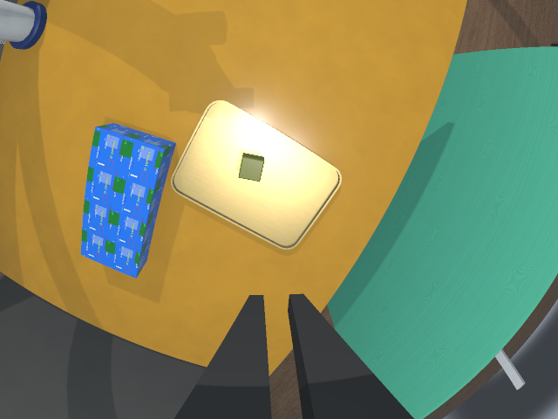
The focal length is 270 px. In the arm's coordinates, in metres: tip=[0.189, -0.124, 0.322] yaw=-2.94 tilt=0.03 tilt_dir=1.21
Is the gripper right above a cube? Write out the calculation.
Cube: at (251, 167)
Spot straight below the gripper: (260, 161)
Error right in the picture ≈ -0.012 m
Error up in the picture ≈ -0.007 m
Picture right, in the arm's axes = (cos(yaw), sin(yaw)) = (cos(-2.94), sin(-2.94)) = (-0.980, -0.200)
Picture up, in the arm's axes = (-sin(yaw), cos(yaw)) = (0.200, -0.980)
Move = error right × picture right + error up × picture up = -0.012 × (-0.980, -0.200) + (-0.007) × (0.200, -0.980) = (0.010, 0.009) m
New position = tip + move = (0.189, -0.124) + (0.010, 0.009) = (0.199, -0.115) m
Length of the move = √(0.010² + 0.009²) = 0.013 m
Lined up (within 0.02 m)? 0.013 < 0.02, so yes
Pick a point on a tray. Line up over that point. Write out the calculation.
Tray: at (248, 202)
Spot straight below the gripper: (260, 161)
Error right in the picture ≈ -0.016 m
Error up in the picture ≈ -0.068 m
Picture right, in the arm's axes = (cos(yaw), sin(yaw)) = (cos(-2.94), sin(-2.94)) = (-0.980, -0.200)
Picture up, in the arm's axes = (-sin(yaw), cos(yaw)) = (0.200, -0.980)
Move = error right × picture right + error up × picture up = -0.016 × (-0.980, -0.200) + (-0.068) × (0.200, -0.980) = (0.002, 0.070) m
New position = tip + move = (0.189, -0.124) + (0.002, 0.070) = (0.191, -0.054) m
Length of the move = √(0.002² + 0.070²) = 0.070 m
Lined up before the move (within 0.02 m)? 0.070 ≥ 0.02, so no
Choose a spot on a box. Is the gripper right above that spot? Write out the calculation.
Box: at (123, 195)
Spot straight below the gripper: (260, 161)
Error right in the picture ≈ -0.187 m
Error up in the picture ≈ -0.037 m
Picture right, in the arm's axes = (cos(yaw), sin(yaw)) = (cos(-2.94), sin(-2.94)) = (-0.980, -0.200)
Picture up, in the arm's axes = (-sin(yaw), cos(yaw)) = (0.200, -0.980)
Move = error right × picture right + error up × picture up = -0.187 × (-0.980, -0.200) + (-0.037) × (0.200, -0.980) = (0.176, 0.074) m
New position = tip + move = (0.189, -0.124) + (0.176, 0.074) = (0.365, -0.050) m
Length of the move = √(0.176² + 0.074²) = 0.191 m
Lined up (within 0.02 m)? 0.191 ≥ 0.02, so no
